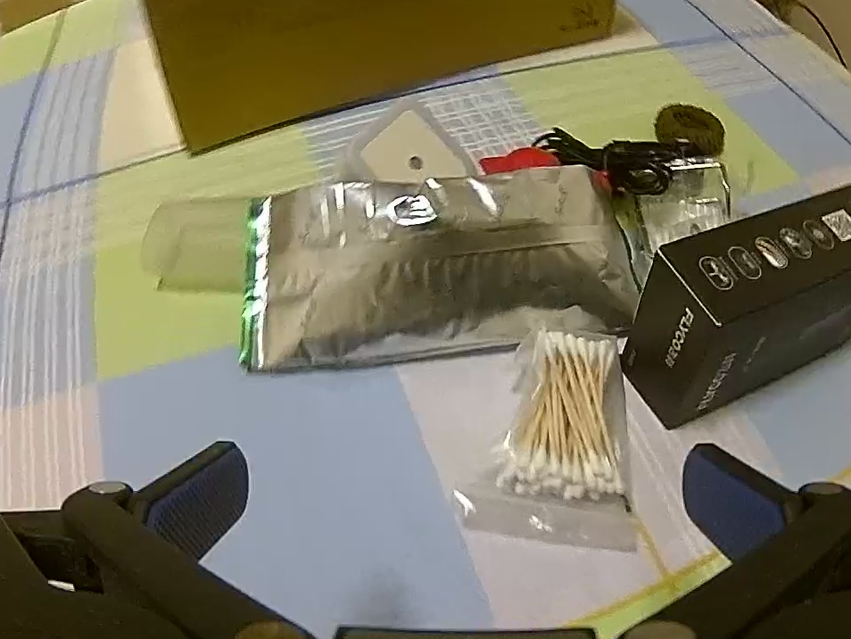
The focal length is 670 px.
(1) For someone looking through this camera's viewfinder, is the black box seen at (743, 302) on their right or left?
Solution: Right.
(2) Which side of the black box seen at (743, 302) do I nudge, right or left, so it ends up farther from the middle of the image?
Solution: Left.
